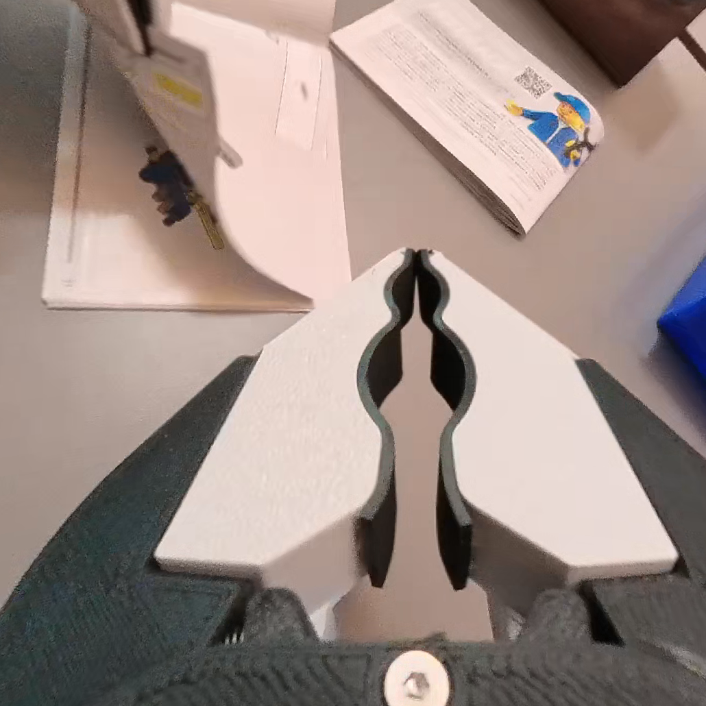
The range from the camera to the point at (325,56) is 25.6 centimeters.
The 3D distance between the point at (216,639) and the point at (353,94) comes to 24.8 centimeters.
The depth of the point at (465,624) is 20.4 centimeters.
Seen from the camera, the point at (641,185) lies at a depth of 30.8 centimeters.
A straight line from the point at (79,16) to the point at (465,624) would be 27.5 centimeters long.
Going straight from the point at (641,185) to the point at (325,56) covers 19.9 centimeters.
